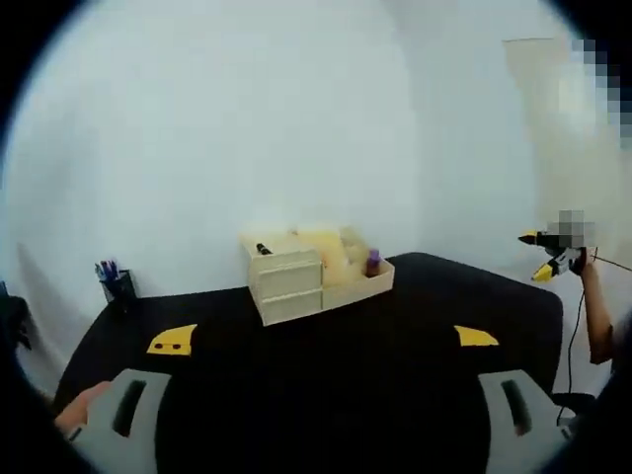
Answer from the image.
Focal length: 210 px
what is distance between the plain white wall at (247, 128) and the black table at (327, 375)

Just about 56.9 cm.

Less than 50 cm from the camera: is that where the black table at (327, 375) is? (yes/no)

yes

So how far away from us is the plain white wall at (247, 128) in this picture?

47.5 cm, roughly.

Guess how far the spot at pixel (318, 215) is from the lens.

About 62.3 cm.

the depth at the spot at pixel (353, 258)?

About 58.9 cm from the camera.

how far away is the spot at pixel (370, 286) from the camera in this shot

It's 48.9 cm away.

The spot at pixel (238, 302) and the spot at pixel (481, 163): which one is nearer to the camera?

The spot at pixel (238, 302), it seems.

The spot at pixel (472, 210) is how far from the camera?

Roughly 62.6 cm.

